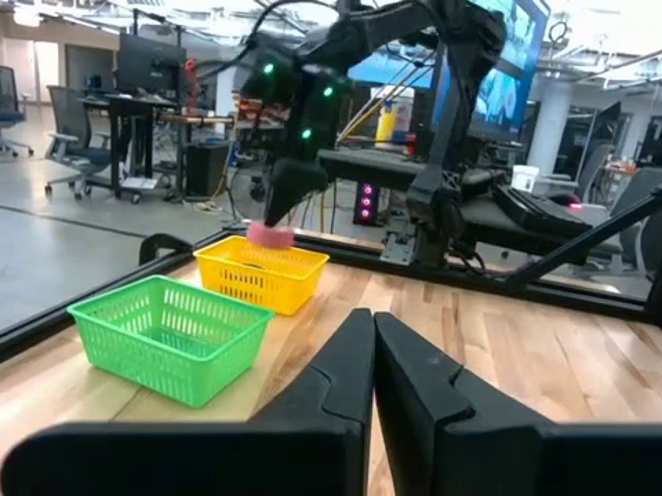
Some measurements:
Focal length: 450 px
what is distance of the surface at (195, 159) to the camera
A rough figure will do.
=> 14 feet
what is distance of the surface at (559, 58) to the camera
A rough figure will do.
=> 13 feet
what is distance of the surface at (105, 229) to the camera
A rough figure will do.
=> 11 feet
